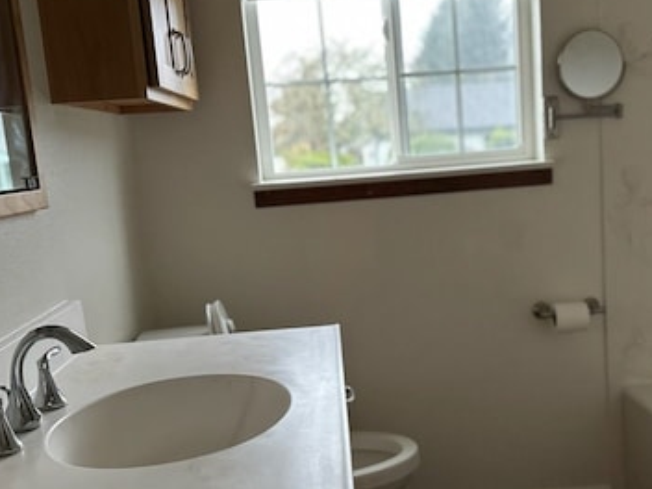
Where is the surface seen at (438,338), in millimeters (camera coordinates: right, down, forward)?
(350, 292, 2550)

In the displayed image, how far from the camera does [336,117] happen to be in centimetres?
262

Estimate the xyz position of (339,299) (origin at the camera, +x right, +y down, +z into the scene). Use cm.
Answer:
(4, 17, 253)

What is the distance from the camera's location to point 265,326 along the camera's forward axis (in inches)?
99.9

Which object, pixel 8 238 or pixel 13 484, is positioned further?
pixel 8 238

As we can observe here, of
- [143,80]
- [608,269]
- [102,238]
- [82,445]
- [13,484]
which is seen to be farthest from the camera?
[608,269]

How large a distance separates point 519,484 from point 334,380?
1.47m

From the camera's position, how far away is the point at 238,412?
4.84ft

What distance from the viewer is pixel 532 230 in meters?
2.50

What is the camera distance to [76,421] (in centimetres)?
135

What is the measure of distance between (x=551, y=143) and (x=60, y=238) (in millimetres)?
1435

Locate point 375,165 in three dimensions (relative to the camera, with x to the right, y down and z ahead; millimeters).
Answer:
(157, -246, 2621)

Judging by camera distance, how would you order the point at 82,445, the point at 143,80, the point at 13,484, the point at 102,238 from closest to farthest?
1. the point at 13,484
2. the point at 82,445
3. the point at 143,80
4. the point at 102,238

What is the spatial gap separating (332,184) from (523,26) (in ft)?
2.51

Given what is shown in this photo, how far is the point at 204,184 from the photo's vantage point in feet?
8.24

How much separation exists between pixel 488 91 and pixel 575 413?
1.07 meters

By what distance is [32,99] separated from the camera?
1654 mm

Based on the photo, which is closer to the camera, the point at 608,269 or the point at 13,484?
the point at 13,484

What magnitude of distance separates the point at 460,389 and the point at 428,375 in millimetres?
112

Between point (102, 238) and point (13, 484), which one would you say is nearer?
point (13, 484)

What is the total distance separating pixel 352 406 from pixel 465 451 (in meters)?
0.39

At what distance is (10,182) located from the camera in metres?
1.53

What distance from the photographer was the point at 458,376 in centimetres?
256
